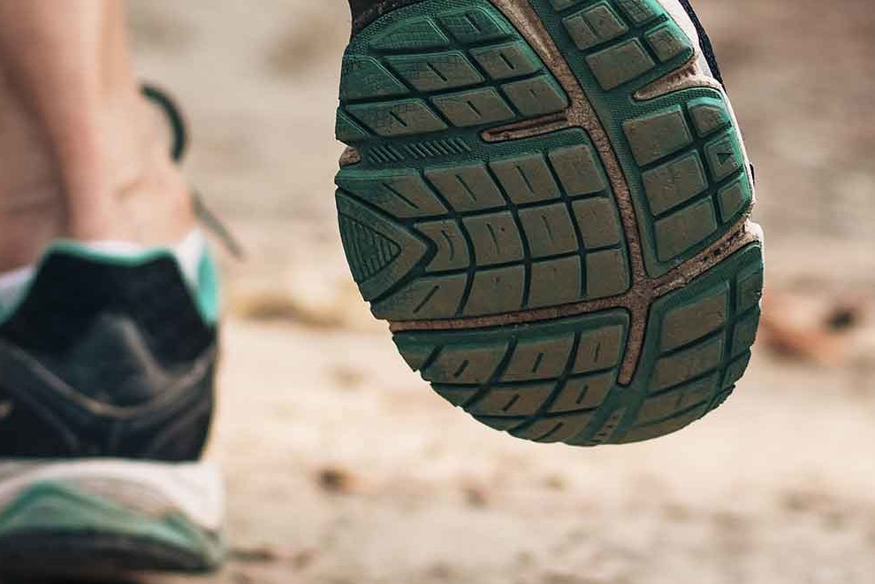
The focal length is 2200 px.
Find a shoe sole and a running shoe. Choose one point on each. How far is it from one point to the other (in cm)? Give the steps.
Shoe sole: pixel (71, 519), depth ≈ 68.7 cm
Running shoe: pixel (86, 422), depth ≈ 70.8 cm
Gap in the image plane ≈ 2.9 cm
Depth gap = 70.8 - 68.7 = 2.1 cm
Total distance = √(gap in the image plane² + depth gap²) = √(2.9² + 2.1²) = 3.6 cm
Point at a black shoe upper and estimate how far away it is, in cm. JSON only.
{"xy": [92, 367], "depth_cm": 71.0}
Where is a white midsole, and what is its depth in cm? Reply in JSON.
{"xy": [88, 476], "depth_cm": 69.8}
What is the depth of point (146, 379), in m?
0.715
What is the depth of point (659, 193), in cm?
58.6
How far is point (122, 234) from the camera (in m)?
0.724
